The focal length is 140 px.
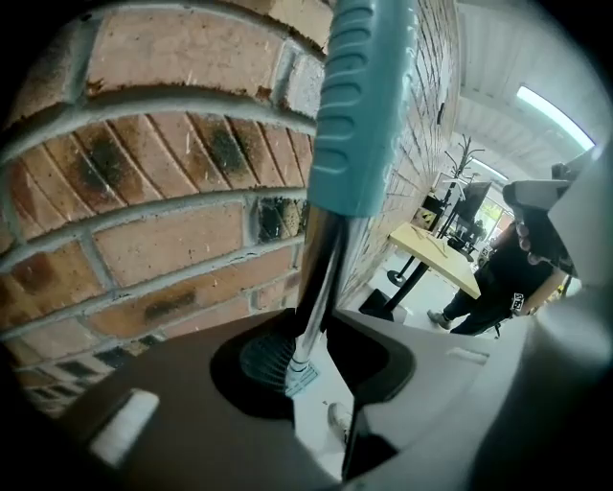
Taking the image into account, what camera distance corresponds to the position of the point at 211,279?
0.396ft

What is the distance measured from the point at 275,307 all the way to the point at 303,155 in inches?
9.58

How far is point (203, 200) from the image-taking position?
84 mm

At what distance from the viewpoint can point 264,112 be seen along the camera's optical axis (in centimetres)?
7.7

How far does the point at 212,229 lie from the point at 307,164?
0.337 feet

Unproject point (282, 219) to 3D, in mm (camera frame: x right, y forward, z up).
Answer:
(-27, 146, 22)

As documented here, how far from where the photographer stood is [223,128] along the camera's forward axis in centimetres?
6.8

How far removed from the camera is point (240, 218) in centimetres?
11.3

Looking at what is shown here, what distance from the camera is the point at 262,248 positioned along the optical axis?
0.150 metres

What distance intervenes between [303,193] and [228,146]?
85 mm

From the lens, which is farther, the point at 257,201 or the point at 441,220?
the point at 441,220

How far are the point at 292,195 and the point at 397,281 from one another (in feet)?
6.183

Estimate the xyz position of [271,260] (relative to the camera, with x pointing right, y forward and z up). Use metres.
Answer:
(-0.044, 0.171, -0.023)

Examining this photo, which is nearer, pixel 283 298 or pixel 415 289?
pixel 283 298

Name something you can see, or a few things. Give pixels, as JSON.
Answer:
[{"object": "mop", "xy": [364, 106]}]

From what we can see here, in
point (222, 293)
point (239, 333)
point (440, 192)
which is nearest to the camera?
point (239, 333)

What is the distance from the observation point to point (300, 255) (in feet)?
0.689

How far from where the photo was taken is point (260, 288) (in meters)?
0.184
